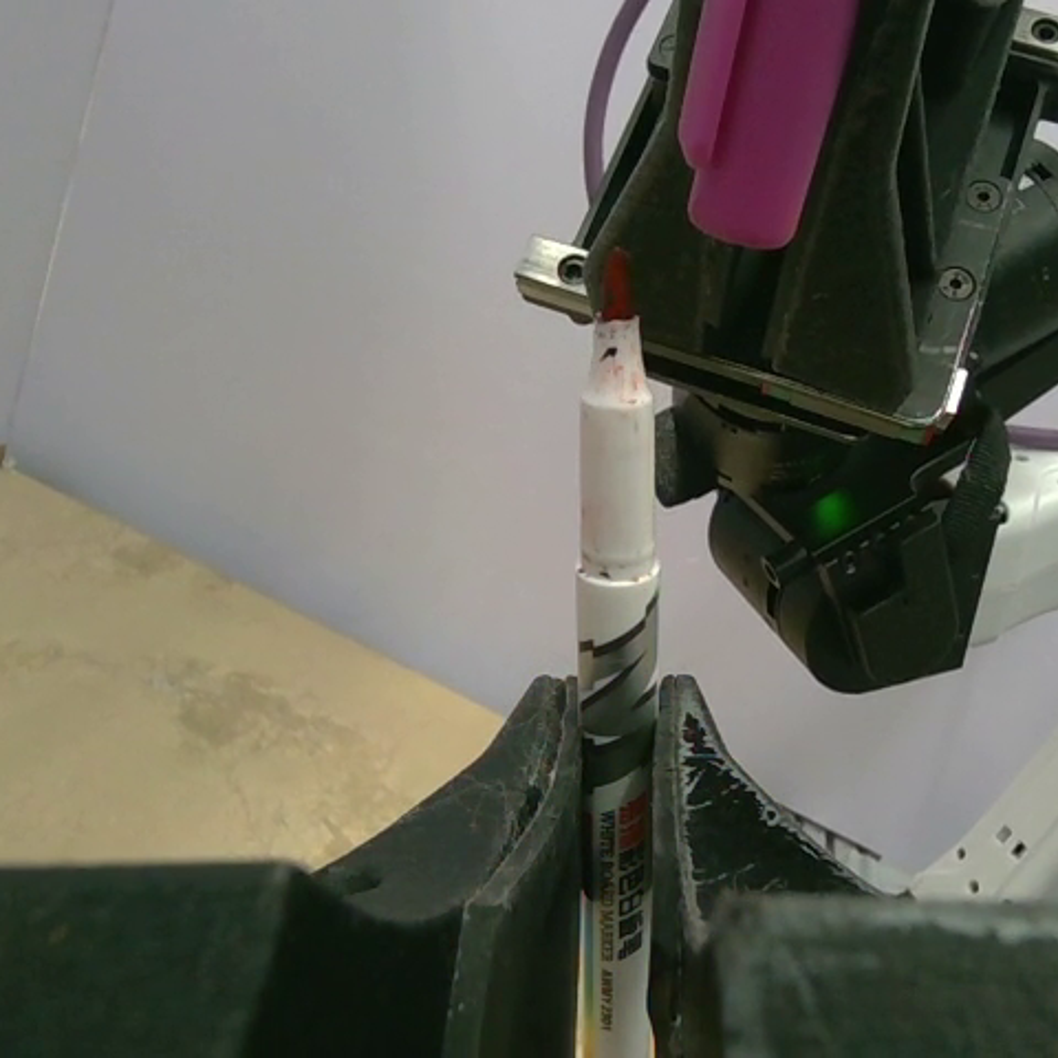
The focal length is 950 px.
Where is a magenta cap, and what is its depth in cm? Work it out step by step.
Position in the image: (768, 60)
Opposite edges: (687, 95), (826, 130)
Apparent size = √((826 - 687)² + (130 - 95)²) = 143 px
Physical size ≈ 1.3 cm
Distance = focal length · physical size / apparent size = 950 · 1.3 / 143 = 8.6 cm
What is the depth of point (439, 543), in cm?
77.3
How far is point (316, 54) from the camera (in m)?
0.690
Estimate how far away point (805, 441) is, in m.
0.243
